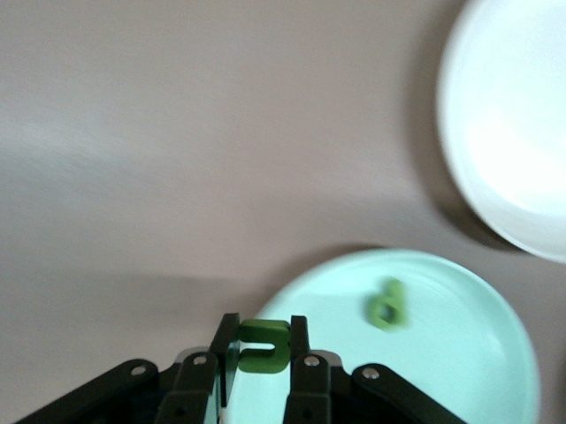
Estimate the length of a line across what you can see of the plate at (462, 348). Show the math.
True size ≈ 17.0 cm
Edge pixels: (301, 276), (537, 374)
Size in the image = √((537 − 301)² + (374 − 276)²) = 256 px
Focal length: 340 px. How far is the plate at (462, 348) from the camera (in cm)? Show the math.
Distance from the camera = focal length × true size ÷ size in the image = 340 × 17.0 ÷ 256 = 22.6 cm
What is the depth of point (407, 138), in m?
0.220
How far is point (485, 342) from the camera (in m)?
0.227
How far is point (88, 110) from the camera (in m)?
0.202
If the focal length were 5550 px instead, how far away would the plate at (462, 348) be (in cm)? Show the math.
Distance from the camera = focal length × true size ÷ size in the image = 5550 × 17.0 ÷ 256 = 368.6 cm
